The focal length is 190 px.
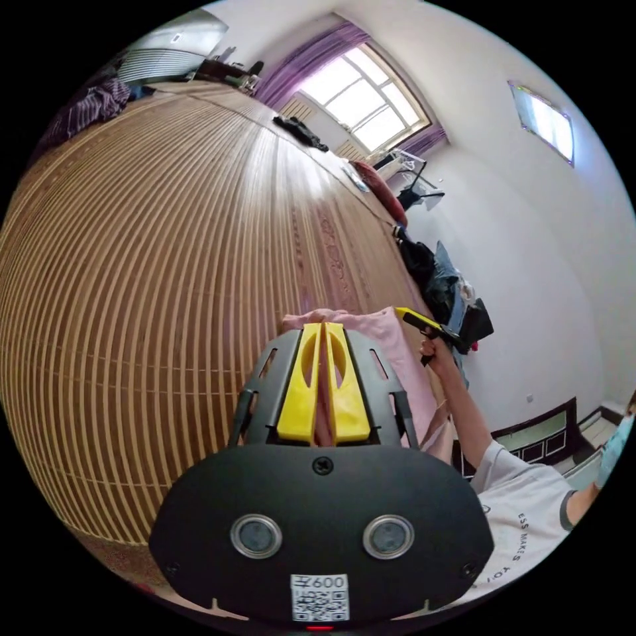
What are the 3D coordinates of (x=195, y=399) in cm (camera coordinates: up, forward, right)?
(-7.8, 16.2, -13.4)

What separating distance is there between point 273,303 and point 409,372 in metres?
0.44

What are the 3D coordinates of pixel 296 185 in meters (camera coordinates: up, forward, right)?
(0.473, 0.533, -0.087)

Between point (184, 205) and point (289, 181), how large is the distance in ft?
1.36

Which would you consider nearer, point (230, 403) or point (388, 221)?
point (230, 403)

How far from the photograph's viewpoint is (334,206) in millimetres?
691

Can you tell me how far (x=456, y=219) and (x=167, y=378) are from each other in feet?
15.44

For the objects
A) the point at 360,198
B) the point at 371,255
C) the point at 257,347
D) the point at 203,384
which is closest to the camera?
the point at 203,384

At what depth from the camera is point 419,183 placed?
299.2 centimetres

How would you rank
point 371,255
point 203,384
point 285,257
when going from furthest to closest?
point 371,255 > point 285,257 > point 203,384

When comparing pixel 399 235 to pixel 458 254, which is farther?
pixel 458 254

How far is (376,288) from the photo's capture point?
2.116 feet

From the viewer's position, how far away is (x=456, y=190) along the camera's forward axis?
2.88m

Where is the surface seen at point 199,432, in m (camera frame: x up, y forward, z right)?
(-0.111, 0.149, -0.127)

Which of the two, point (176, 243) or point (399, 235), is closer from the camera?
point (176, 243)

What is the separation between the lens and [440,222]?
3238 mm

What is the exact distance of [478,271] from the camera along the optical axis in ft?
8.95

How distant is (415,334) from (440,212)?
13.573 feet

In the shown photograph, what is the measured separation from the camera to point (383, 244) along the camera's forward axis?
1.00 meters

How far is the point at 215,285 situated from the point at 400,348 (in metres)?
0.49

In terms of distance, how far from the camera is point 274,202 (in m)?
0.41

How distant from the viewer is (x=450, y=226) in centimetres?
309.2

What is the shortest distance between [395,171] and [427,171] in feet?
4.24
